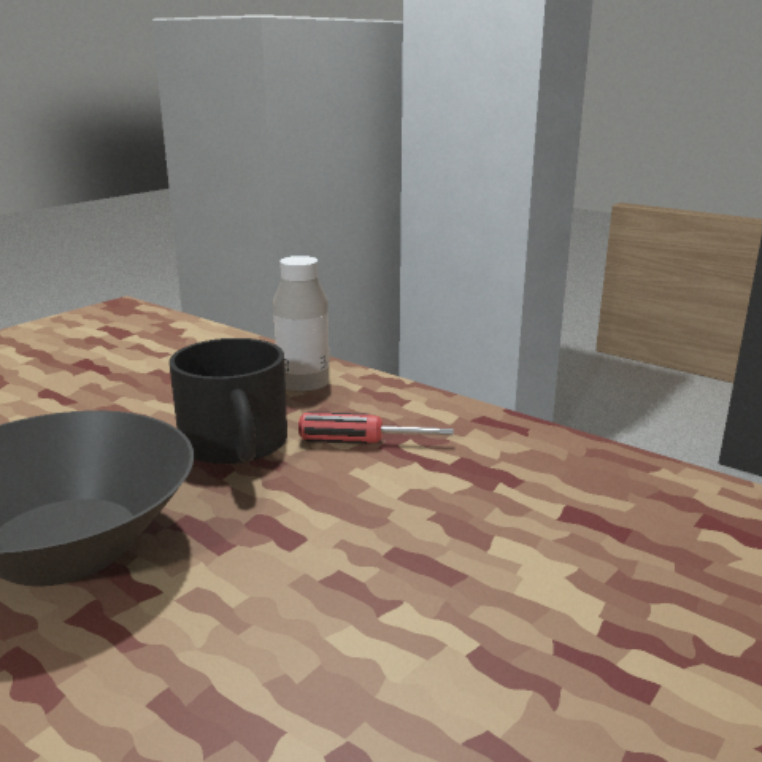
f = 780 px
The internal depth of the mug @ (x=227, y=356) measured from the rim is 6.1 cm.
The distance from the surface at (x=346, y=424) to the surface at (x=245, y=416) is 9.1 cm.
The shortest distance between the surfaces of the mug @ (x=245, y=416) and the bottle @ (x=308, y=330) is 5.4 cm.
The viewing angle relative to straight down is 67 deg.
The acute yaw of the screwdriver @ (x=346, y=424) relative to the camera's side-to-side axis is 5 deg.
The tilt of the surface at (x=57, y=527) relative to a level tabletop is 0 deg.
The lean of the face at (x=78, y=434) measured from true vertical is 38 deg.
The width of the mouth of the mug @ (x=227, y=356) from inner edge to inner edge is 7.3 cm.
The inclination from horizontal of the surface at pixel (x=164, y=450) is 52 deg.
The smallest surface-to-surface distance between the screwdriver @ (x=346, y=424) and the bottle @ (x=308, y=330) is 7.8 cm.
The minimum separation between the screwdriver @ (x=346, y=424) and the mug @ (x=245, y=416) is 1.0 cm.
